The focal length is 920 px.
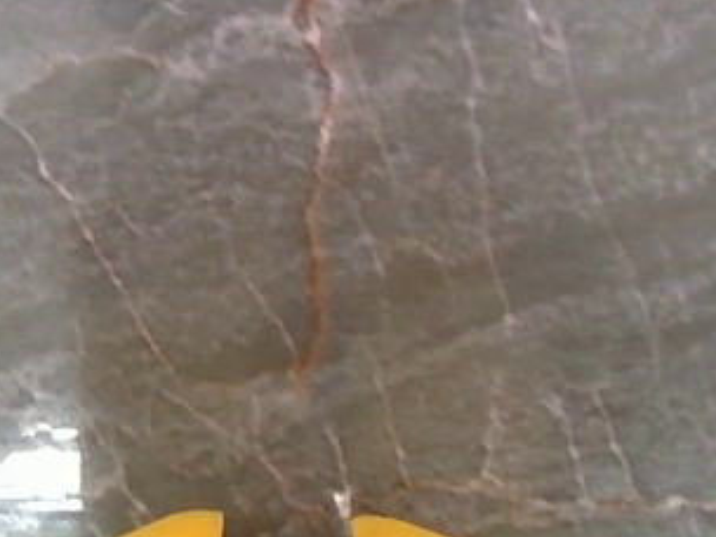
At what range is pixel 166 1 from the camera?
0.248ft

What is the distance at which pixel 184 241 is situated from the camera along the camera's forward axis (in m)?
0.084

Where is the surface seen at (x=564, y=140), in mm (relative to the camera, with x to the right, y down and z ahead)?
(18, -11, 81)

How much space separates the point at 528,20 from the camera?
0.077 meters

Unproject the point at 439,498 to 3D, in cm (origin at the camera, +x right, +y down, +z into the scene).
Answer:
(0.8, 2.3, 9.4)

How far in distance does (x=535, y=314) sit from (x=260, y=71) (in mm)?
34

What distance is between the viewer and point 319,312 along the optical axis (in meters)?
0.086

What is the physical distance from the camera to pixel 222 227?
8.3 cm

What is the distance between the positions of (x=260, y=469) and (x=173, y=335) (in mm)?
17

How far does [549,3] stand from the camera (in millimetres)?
77

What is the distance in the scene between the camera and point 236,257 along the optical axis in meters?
0.084

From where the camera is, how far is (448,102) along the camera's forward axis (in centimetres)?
7.9

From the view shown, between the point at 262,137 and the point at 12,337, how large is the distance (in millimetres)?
31

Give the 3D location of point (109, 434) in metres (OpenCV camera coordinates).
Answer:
(-0.025, 0.016, 0.091)

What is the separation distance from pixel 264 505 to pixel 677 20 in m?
0.060

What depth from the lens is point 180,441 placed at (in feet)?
0.300

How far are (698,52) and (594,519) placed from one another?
0.047m

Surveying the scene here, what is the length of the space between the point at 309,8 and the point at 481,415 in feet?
0.138
